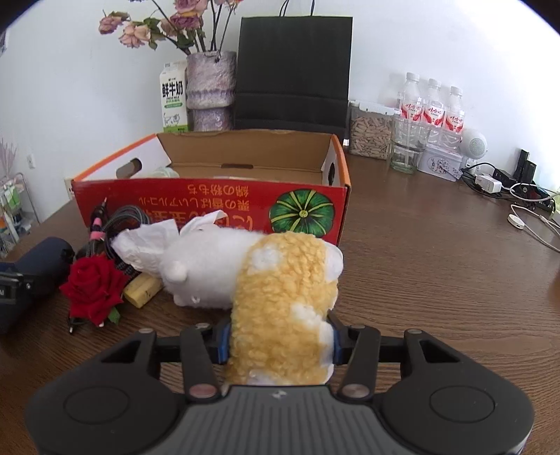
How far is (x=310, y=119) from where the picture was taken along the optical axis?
0.512m

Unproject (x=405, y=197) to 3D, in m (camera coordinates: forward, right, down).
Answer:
(0.374, 0.198, -0.087)

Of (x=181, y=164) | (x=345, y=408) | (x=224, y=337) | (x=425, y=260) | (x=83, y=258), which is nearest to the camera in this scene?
(x=345, y=408)

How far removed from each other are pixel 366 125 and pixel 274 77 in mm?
226

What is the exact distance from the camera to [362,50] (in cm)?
46.7

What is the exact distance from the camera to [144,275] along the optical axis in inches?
7.90

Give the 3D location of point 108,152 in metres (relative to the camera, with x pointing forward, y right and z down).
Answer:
(0.784, -0.661, -0.386)

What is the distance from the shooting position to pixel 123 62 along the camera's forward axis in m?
0.564

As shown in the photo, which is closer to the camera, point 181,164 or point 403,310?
point 403,310

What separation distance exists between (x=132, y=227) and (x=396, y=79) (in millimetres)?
648

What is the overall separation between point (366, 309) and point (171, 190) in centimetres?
20.5

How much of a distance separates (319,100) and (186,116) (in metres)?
0.343

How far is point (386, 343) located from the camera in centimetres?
9.0

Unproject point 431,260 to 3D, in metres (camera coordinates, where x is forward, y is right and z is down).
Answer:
(0.251, 0.165, 0.008)

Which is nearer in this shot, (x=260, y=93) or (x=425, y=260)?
(x=425, y=260)

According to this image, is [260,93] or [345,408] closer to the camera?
[345,408]

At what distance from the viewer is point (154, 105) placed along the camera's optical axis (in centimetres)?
65.3

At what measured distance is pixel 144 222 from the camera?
0.211m

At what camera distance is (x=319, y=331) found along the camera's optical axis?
10.4 cm

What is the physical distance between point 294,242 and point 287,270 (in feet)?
0.056

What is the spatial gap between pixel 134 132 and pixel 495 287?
3.291ft

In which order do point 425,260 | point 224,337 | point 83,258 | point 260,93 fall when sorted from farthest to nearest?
point 260,93
point 425,260
point 83,258
point 224,337

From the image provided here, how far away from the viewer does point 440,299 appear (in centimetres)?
20.5
